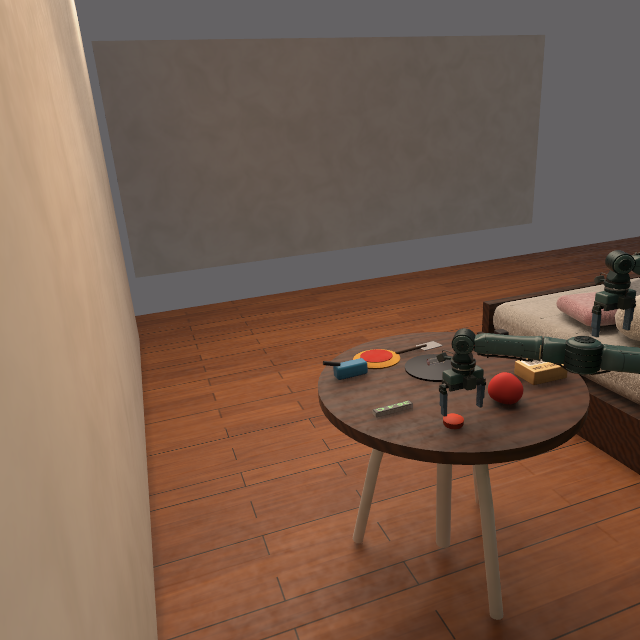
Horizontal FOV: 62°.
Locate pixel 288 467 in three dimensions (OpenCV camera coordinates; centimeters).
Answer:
(-16.1, 75.3, 269.4)

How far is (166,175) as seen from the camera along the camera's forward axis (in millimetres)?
6476

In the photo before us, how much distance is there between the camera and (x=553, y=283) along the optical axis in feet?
17.58

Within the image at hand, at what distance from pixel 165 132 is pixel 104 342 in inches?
205.64

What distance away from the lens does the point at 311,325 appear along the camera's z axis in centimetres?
465.1

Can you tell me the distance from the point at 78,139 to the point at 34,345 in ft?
5.42

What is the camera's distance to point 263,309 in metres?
5.17

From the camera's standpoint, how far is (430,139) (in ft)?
24.52

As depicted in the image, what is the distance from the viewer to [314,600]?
191.9 centimetres

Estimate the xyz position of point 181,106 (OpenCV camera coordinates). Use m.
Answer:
(-1.654, -2.549, 6.302)

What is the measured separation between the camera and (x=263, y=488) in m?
2.55

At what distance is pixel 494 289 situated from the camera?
17.375 ft

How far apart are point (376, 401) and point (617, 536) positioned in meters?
1.24

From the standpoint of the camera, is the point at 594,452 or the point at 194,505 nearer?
the point at 194,505

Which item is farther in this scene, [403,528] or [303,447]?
[303,447]

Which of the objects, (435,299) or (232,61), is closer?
(435,299)

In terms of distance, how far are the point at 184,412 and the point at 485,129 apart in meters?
6.43

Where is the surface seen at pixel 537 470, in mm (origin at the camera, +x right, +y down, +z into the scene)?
(1047, 725, 2542)

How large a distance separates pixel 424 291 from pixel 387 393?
147.87 inches

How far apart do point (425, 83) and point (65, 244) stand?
6.95 metres

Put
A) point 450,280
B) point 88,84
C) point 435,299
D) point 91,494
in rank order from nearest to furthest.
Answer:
point 91,494, point 88,84, point 435,299, point 450,280

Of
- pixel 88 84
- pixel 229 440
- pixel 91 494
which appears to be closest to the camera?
pixel 91 494

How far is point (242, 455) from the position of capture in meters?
2.82
